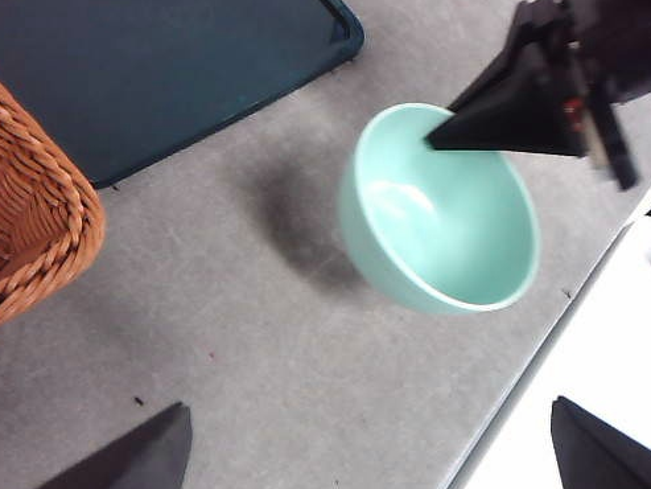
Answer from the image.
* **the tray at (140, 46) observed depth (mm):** 400
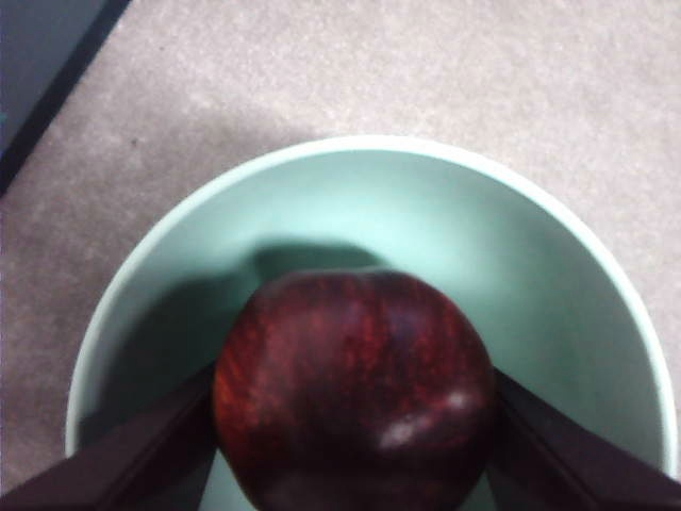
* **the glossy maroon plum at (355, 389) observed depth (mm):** 89
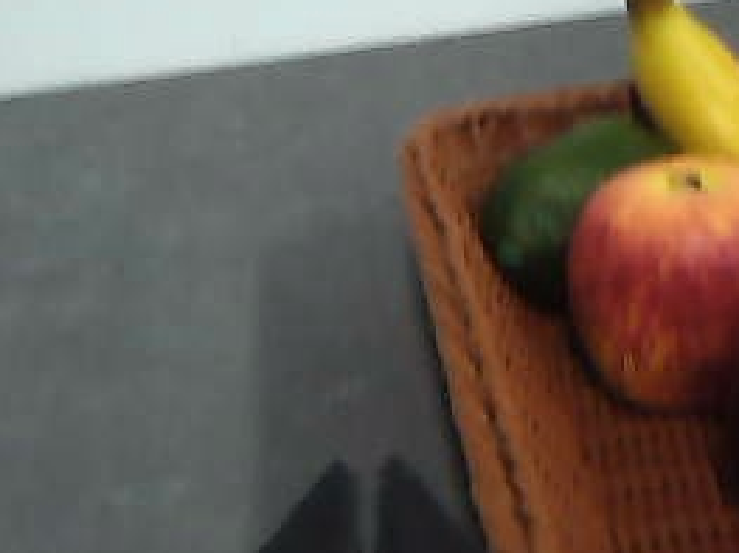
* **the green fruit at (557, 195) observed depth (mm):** 409
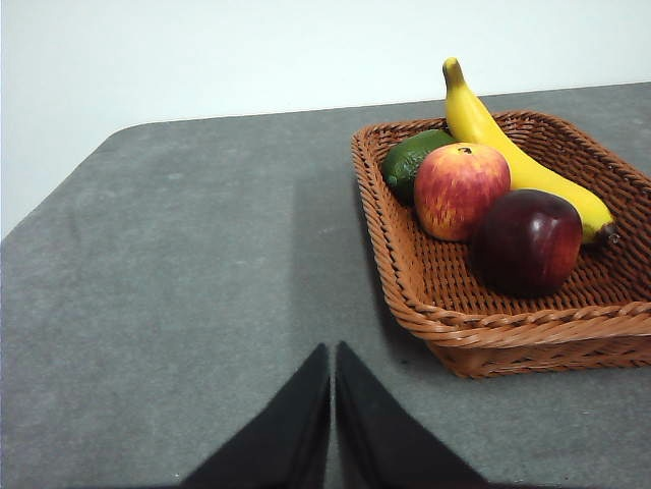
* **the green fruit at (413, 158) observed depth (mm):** 382
